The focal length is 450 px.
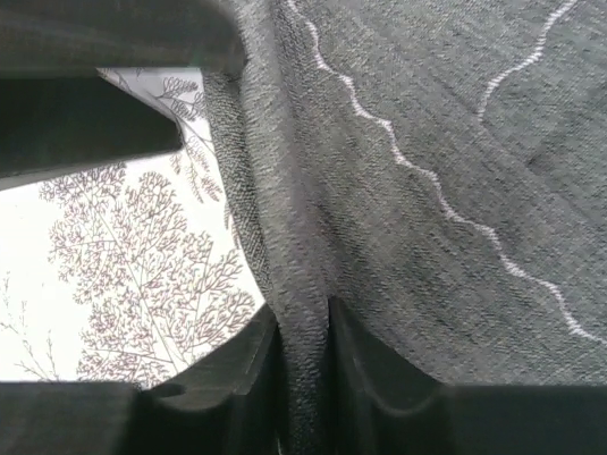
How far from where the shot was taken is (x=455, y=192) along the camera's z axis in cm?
13.8

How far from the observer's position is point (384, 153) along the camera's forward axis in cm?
14.7

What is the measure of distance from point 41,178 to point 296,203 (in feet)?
0.356

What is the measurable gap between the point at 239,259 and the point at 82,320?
94 mm

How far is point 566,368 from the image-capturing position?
0.122 m

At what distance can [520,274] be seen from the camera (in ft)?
0.425

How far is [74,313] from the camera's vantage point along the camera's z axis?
0.700ft

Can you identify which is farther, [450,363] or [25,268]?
[25,268]

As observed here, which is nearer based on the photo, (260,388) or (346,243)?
(260,388)

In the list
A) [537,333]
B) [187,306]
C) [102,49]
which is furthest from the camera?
[187,306]

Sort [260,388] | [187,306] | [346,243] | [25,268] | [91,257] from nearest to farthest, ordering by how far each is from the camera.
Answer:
[260,388] < [346,243] < [187,306] < [91,257] < [25,268]

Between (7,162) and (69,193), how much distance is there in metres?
0.059

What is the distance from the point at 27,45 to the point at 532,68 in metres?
0.126

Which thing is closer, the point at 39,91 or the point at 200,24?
the point at 200,24

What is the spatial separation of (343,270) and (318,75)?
0.223 ft

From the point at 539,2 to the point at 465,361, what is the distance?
107 mm

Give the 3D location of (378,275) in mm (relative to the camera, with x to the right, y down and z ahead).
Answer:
(25, 16, 147)

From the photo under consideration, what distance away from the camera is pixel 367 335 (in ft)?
0.349

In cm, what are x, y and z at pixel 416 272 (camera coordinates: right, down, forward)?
(3.7, 1.5, 14.2)

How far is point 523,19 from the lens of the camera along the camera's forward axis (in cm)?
13.0

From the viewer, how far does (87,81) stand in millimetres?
174

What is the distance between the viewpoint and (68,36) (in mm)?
91

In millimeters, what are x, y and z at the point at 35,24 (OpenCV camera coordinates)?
(-52, -39, 88)
